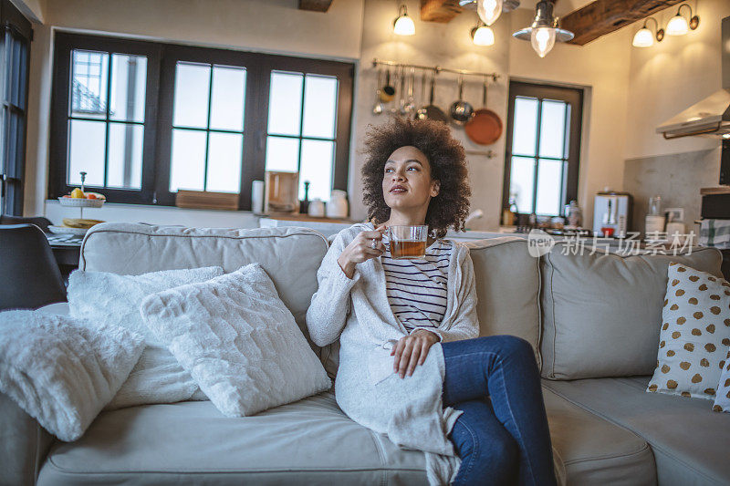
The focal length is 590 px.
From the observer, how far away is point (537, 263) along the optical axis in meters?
2.10

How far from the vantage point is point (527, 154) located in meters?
5.04

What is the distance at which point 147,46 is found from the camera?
167 inches

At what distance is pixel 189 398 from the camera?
1.54 meters

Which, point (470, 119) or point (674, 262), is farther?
point (470, 119)

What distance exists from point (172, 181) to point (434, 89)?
217 cm

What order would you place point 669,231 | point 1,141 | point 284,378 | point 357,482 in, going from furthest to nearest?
point 669,231
point 1,141
point 284,378
point 357,482

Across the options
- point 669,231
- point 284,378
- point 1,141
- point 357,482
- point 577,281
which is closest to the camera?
point 357,482

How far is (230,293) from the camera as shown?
1659mm

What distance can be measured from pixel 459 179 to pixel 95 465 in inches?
57.0

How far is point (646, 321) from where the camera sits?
81.5 inches

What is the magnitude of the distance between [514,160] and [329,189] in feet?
5.30

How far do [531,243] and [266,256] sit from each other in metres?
0.96

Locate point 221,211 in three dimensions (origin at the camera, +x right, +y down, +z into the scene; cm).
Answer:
(-106, -23, 434)

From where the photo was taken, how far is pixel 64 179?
164 inches

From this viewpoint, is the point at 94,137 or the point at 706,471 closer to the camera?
the point at 706,471

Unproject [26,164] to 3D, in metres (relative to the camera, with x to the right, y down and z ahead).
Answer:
(-2.31, -0.54, 4.01)

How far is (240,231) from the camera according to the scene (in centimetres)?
196

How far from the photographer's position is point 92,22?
4.08 m

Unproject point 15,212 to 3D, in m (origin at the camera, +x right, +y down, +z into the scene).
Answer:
(-2.31, -0.20, 3.88)

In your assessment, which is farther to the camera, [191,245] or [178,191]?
[178,191]

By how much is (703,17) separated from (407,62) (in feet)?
6.94

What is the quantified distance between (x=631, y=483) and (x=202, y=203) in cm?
348
